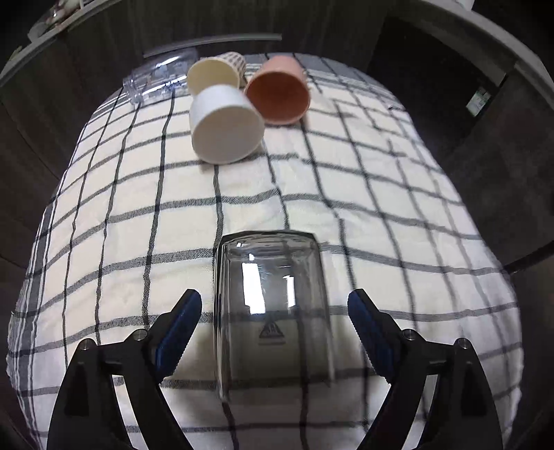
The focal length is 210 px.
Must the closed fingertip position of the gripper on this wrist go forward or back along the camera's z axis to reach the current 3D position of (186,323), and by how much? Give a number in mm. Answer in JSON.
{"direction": "back", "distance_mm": 45}

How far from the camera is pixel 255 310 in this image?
0.15 m

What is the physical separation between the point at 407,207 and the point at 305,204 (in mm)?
121

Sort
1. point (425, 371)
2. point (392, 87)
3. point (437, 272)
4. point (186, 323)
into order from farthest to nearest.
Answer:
point (392, 87)
point (437, 272)
point (186, 323)
point (425, 371)

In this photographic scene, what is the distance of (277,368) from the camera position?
13.5cm

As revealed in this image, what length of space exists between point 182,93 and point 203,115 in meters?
0.19

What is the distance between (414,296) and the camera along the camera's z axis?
0.16 meters

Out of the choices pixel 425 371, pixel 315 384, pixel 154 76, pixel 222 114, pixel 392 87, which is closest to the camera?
pixel 425 371

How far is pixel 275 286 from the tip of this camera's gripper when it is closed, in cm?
3.0

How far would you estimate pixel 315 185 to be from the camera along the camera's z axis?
0.667ft

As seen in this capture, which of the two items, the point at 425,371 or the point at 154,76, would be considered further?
the point at 154,76

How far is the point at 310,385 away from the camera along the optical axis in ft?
0.43

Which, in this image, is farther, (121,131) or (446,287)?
(121,131)

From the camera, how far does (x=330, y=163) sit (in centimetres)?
21.7

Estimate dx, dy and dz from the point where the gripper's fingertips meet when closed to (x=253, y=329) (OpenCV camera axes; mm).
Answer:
(-15, 34, 16)

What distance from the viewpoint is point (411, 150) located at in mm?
244

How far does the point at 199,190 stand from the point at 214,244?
58 millimetres

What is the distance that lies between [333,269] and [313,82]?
318 mm

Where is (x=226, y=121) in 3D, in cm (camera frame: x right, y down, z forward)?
(-4.1, -9.8, 16.1)

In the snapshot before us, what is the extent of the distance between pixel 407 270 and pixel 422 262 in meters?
0.03

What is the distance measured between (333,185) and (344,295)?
0.357ft

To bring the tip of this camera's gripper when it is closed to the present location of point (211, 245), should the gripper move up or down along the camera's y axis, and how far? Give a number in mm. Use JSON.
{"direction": "up", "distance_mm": 27}

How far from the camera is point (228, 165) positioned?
8.11 inches

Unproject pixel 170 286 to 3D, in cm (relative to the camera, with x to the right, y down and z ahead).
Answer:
(-8.4, 4.1, 15.3)

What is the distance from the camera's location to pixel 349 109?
10.47 inches

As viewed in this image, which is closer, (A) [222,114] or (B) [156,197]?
(A) [222,114]

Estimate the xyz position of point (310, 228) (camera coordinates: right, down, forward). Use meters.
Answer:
(0.031, -0.006, 0.183)
